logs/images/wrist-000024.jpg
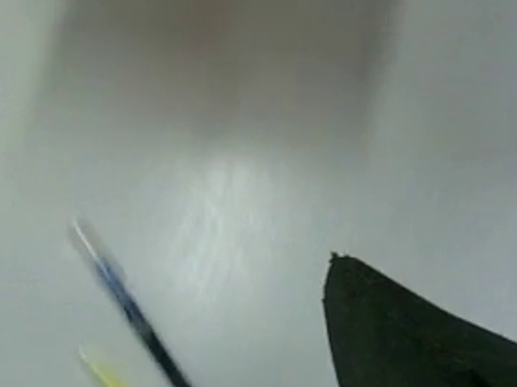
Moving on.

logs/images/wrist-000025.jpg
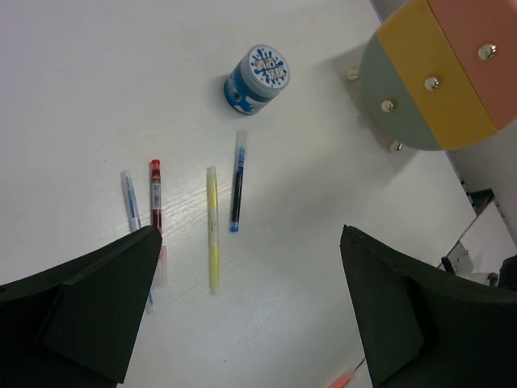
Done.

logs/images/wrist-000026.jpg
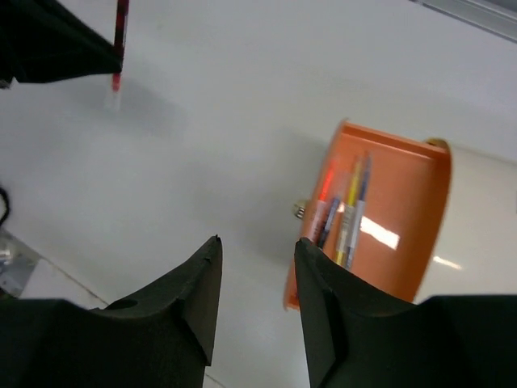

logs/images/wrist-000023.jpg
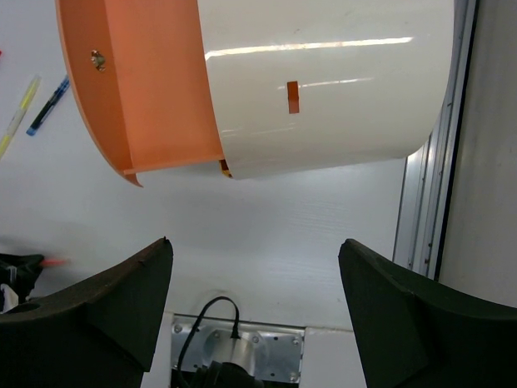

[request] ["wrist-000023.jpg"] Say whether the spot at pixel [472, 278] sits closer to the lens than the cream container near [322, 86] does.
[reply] no
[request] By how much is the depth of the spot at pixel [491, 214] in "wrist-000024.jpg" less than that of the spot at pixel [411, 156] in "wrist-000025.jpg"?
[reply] 17.2 cm
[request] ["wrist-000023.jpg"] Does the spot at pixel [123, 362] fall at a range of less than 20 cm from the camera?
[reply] yes
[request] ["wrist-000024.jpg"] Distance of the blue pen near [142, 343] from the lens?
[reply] 43.0 cm
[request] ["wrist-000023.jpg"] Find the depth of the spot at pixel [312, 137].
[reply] 24.9 cm
